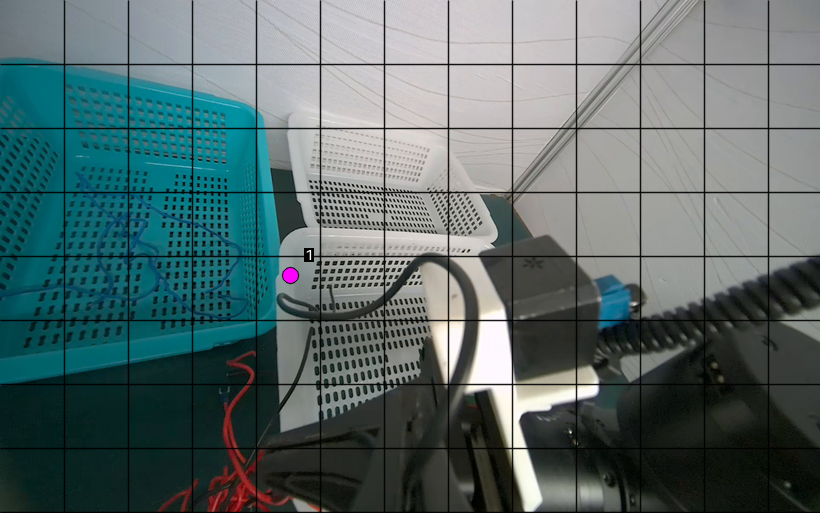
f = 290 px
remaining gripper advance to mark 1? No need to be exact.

8 inches

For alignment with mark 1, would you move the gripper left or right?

Left

